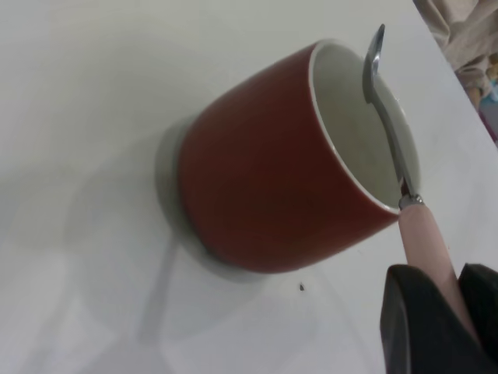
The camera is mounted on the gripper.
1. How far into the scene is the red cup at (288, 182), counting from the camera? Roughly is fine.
~19 centimetres
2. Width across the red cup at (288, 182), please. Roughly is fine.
~10 centimetres
